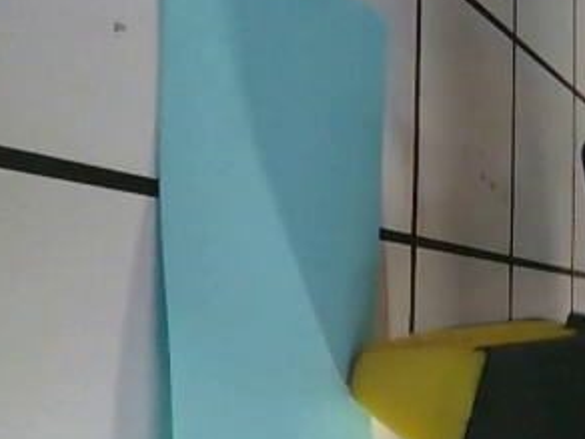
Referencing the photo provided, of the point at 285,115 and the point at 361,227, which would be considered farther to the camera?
the point at 361,227

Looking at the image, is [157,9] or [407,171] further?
[407,171]

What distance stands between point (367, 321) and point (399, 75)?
0.084 meters

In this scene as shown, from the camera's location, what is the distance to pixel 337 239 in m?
0.232

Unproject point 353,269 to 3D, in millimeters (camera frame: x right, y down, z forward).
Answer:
(18, 15, 239)

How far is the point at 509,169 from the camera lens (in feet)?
1.180

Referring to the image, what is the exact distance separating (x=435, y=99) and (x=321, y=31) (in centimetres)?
7.9

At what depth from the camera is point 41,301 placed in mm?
142

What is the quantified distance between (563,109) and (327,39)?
24.1cm

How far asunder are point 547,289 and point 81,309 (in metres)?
0.303

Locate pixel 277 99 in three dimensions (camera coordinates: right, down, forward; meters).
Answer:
(-0.004, -0.031, 0.209)

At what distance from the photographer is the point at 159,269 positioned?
16.9cm

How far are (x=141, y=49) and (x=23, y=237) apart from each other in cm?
5.1

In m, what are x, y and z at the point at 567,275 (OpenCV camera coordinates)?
(0.146, 0.030, 0.433)

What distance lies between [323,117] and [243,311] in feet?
0.213

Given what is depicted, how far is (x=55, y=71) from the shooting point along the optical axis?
0.147m

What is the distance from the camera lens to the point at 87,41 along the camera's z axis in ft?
0.507

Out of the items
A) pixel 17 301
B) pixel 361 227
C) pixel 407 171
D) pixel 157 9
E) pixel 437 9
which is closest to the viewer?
pixel 17 301

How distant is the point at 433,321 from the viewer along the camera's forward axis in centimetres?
28.8

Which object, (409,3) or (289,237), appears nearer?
(289,237)

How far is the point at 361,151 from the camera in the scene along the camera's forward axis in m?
0.246

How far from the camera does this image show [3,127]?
13.7 cm

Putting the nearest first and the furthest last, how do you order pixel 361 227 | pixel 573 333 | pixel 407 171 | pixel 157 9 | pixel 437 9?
pixel 157 9
pixel 573 333
pixel 361 227
pixel 407 171
pixel 437 9
